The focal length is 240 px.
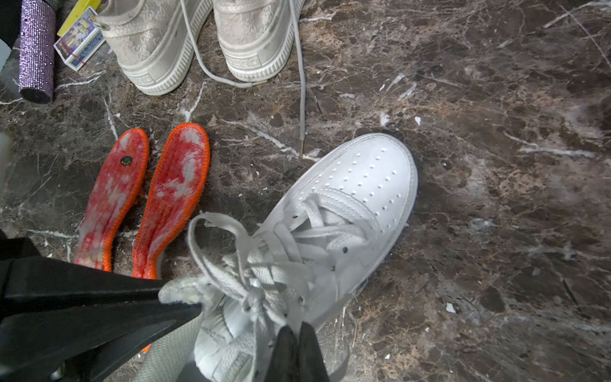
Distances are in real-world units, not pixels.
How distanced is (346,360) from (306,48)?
0.306 m

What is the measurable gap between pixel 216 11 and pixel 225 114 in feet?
0.309

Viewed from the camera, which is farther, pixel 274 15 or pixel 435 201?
pixel 274 15

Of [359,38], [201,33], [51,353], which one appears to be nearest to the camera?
[51,353]

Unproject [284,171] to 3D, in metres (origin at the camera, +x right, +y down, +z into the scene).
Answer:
(-0.023, -0.018, 0.251)

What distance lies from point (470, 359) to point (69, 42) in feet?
2.089

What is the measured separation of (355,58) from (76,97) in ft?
1.406

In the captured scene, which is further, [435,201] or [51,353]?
[435,201]

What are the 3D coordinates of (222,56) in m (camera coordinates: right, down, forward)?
(-0.111, -0.165, 0.315)

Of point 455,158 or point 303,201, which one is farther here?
point 455,158

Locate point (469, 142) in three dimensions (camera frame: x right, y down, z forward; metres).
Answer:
(0.146, -0.040, 0.223)

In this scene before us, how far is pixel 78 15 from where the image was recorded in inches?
15.41

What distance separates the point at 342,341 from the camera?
0.198 m

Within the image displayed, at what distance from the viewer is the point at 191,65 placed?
0.324m

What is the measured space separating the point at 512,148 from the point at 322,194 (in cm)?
16.8

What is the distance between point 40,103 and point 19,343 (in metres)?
0.484

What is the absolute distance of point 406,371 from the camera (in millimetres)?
183

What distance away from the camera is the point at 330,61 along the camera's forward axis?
0.277m

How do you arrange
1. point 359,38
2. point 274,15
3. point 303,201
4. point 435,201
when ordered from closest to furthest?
1. point 303,201
2. point 435,201
3. point 274,15
4. point 359,38

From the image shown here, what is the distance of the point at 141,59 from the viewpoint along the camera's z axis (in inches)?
10.84

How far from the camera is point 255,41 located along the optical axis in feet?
0.814

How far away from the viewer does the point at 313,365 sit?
70mm

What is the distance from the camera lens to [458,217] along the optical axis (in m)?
0.207
